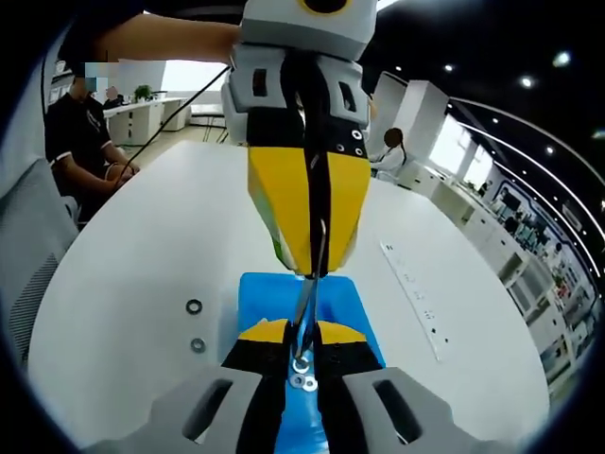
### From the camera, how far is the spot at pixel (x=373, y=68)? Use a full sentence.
The spot at pixel (x=373, y=68) sits 123.3cm from the camera.

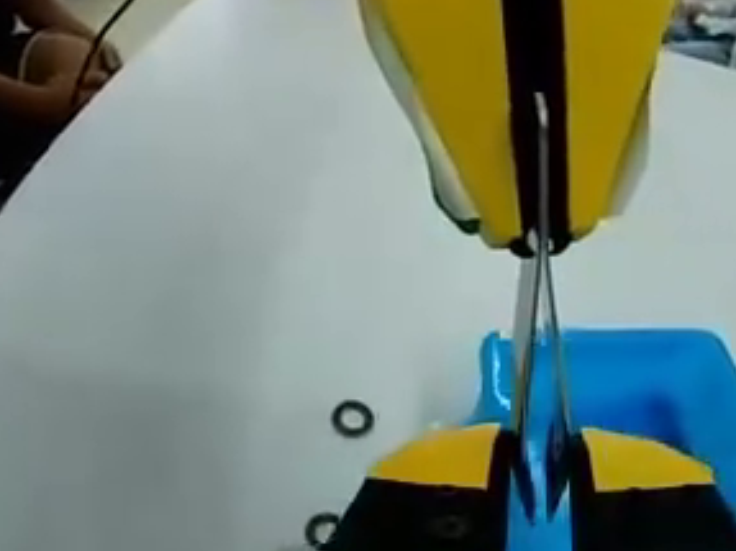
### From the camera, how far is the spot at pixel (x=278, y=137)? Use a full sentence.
The spot at pixel (x=278, y=137) sits 39.5cm from the camera.

